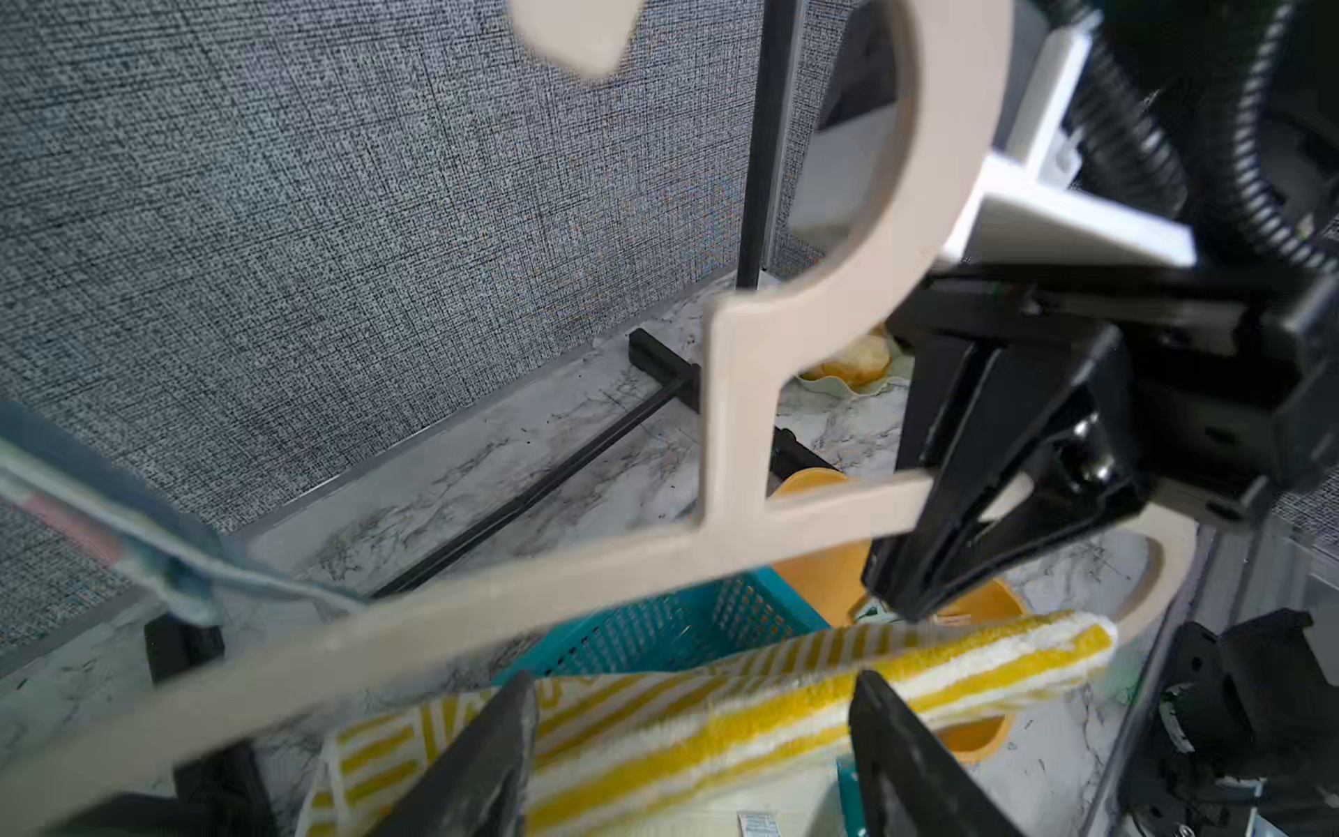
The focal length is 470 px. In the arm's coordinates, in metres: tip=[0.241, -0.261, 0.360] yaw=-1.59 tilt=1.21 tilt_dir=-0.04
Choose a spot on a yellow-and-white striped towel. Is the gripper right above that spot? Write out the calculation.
Yellow-and-white striped towel: at (722, 727)
Spot straight below the gripper: (678, 757)
Offset right in the image ≈ 0.014 m
Offset up in the image ≈ 0.007 m
Image right, in the arm's axes = (cos(yaw), sin(yaw)) = (cos(-1.59), sin(-1.59)) = (-0.019, -1.000)
Image up, in the arm's axes = (-sin(yaw), cos(yaw)) = (1.000, -0.019)
Move = offset right * image right + offset up * image up = 0.014 * (-0.019, -1.000) + 0.007 * (1.000, -0.019) = (0.007, -0.014) m
Goal = tip + move = (0.241, -0.261) + (0.007, -0.014) = (0.248, -0.275) m
Distance to move = sqrt(0.007^2 + (-0.014)^2) = 0.016 m
Lined up (within 0.02 m)? 0.016 < 0.02, so yes
